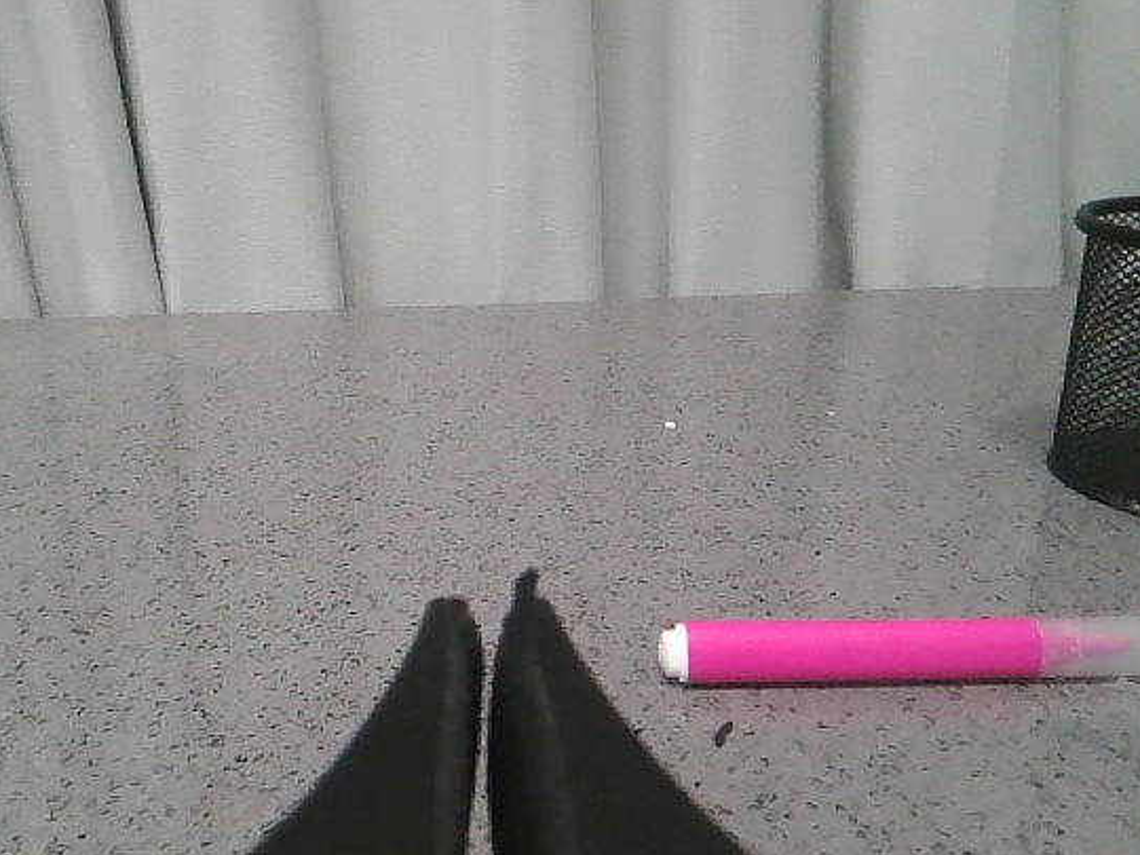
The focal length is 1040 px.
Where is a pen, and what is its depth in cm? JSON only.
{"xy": [889, 647], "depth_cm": 27.4}
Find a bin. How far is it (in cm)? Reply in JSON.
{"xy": [1111, 355], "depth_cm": 36.3}
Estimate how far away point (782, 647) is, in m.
0.274
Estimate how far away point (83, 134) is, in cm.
57.8
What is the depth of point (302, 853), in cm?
6.7
